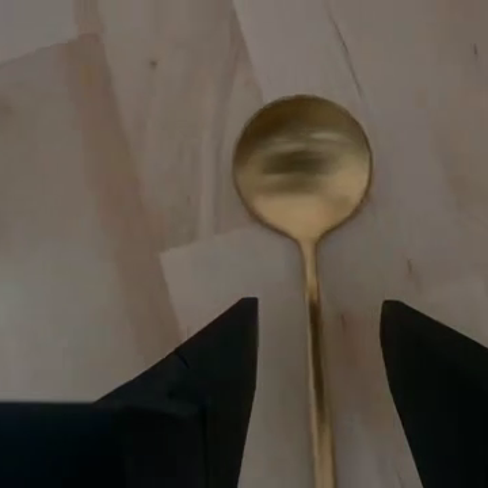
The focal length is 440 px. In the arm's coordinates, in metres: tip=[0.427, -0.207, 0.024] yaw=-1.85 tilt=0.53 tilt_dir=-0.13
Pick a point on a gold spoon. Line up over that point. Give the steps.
Gold spoon: pixel (302, 155)
Spot straight below the gripper: (328, 325)
Offset right in the image ≈ -0.006 m
Offset up in the image ≈ 0.050 m
Image right, in the arm's axes = (cos(yaw), sin(yaw)) = (cos(-1.85), sin(-1.85)) = (-0.276, -0.961)
Image up, in the arm's axes = (-sin(yaw), cos(yaw)) = (0.961, -0.276)
Move = offset right × image right + offset up × image up = -0.006 × (-0.276, -0.961) + 0.050 × (0.961, -0.276) = (0.050, -0.008) m
Goal = tip + move = (0.427, -0.207) + (0.050, -0.008) = (0.477, -0.215) m
Distance to move = √(0.050² + (-0.008)²) = 0.051 m
Lined up before moving (within 0.02 m)? 0.051 ≥ 0.02, so no
